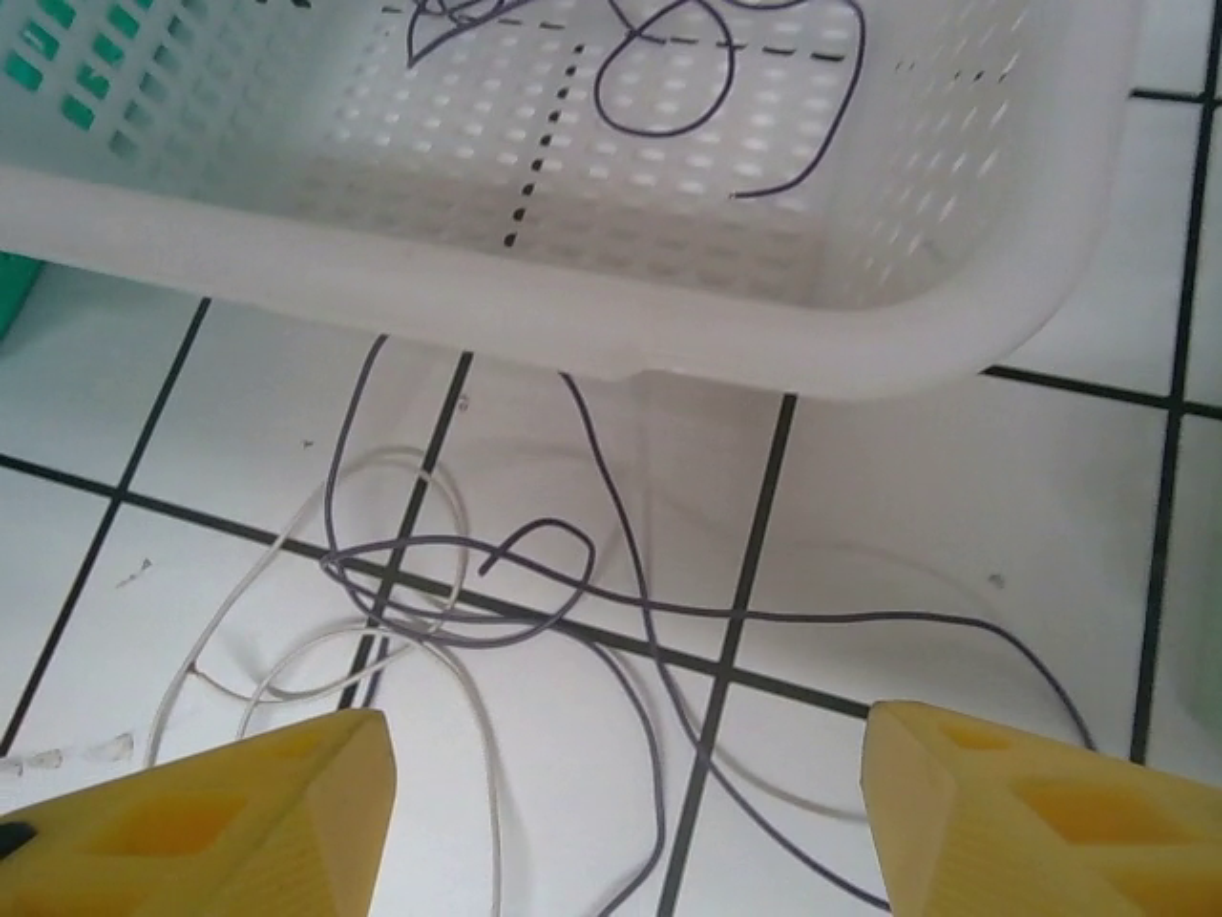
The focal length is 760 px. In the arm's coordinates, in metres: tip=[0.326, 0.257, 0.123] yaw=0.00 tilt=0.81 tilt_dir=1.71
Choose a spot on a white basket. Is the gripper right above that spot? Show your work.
White basket: pixel (243, 151)
Going straight down, the gripper lands at: (689, 738)
Offset right in the image: about -0.139 m
Offset up in the image: about 0.188 m
Image right, in the arm's axes = (cos(yaw), sin(yaw)) = (cos(0.00), sin(0.00)) = (1.000, 0.000)
Image up, in the arm's axes = (-sin(yaw), cos(yaw)) = (0.000, 1.000)
Move = offset right * image right + offset up * image up = -0.139 * (1.000, 0.000) + 0.188 * (0.000, 1.000) = (-0.139, 0.188) m
Target = tip + move = (0.326, 0.257) + (-0.139, 0.188) = (0.187, 0.445) m
Length of the move = sqrt((-0.139)^2 + 0.188^2) = 0.234 m
Lined up (within 0.02 m)? 0.234 >= 0.02, so no
